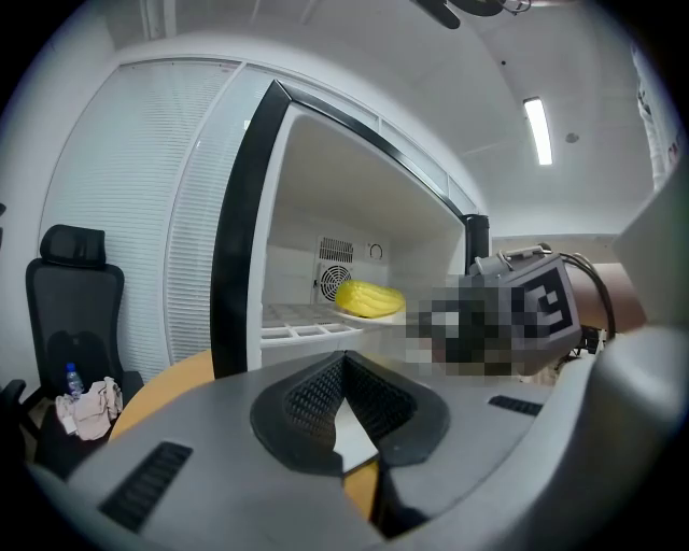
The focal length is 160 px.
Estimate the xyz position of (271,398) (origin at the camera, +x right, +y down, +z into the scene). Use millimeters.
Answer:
(-29, 52, 54)

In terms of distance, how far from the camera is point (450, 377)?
0.215 ft

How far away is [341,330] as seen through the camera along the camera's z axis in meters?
0.171

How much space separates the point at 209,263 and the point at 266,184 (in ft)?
2.262

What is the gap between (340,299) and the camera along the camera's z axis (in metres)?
0.195

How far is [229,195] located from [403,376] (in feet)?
0.445

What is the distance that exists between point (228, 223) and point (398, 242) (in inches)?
15.61

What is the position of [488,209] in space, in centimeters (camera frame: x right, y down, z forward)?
(274.6, -121.5, 234.6)

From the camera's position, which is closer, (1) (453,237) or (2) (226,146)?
(1) (453,237)

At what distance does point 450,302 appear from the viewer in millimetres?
159

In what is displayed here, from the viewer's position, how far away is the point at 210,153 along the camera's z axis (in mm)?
508

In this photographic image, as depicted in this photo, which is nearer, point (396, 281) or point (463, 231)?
point (463, 231)

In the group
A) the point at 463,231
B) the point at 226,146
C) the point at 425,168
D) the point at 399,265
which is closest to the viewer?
the point at 463,231

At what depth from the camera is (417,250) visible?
36.5 centimetres

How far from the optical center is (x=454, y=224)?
26.9cm

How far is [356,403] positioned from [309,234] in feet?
0.920

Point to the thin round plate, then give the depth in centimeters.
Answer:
[374, 318], 20.7 centimeters

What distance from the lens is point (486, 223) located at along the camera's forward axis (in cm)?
25.9
